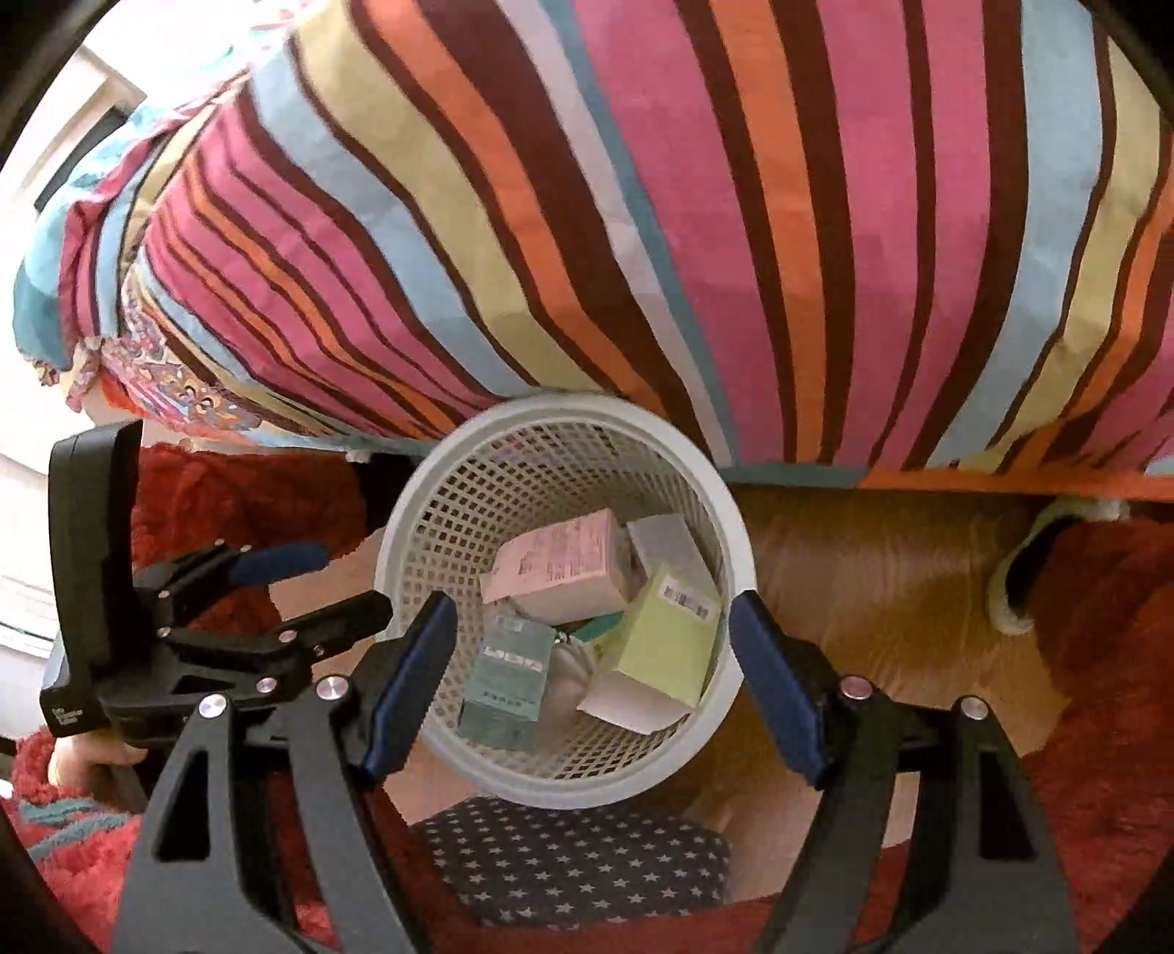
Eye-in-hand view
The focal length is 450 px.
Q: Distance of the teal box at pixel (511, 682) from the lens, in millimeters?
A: Approximately 252mm
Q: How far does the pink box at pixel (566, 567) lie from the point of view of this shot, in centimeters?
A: Approximately 29.7cm
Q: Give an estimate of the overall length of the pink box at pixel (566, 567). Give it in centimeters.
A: Approximately 11.3cm
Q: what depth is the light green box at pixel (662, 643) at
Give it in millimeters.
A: Approximately 234mm
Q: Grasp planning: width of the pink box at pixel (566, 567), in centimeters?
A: Approximately 7.3cm
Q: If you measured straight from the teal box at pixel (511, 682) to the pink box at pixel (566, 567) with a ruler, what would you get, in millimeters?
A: Approximately 85mm
